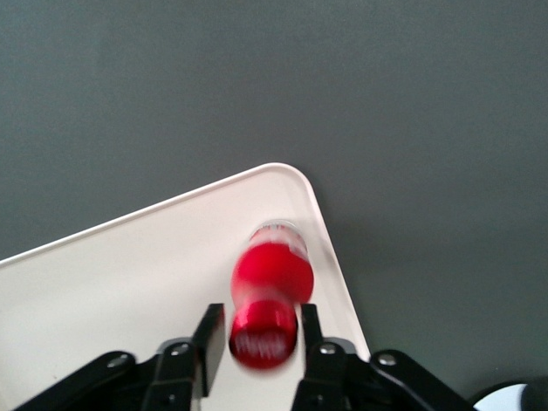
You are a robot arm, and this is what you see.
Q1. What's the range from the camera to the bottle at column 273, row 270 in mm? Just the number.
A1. 182

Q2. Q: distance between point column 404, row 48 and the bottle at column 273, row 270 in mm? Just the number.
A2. 234

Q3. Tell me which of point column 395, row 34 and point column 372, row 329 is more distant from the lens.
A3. point column 372, row 329

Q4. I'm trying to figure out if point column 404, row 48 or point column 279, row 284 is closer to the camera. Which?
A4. point column 279, row 284

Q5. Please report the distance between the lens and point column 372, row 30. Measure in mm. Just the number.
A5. 289

